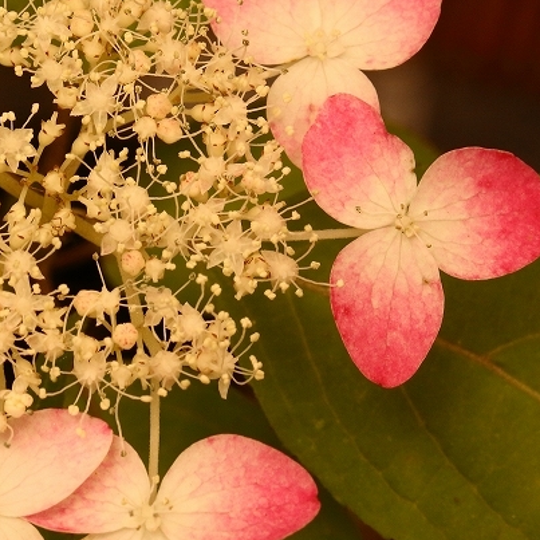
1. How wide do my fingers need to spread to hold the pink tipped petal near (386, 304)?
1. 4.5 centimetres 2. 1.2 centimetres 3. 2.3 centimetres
2
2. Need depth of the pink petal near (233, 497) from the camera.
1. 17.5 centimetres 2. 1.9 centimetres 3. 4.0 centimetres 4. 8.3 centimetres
1
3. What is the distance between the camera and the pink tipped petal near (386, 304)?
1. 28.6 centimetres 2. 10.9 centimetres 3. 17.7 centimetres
3
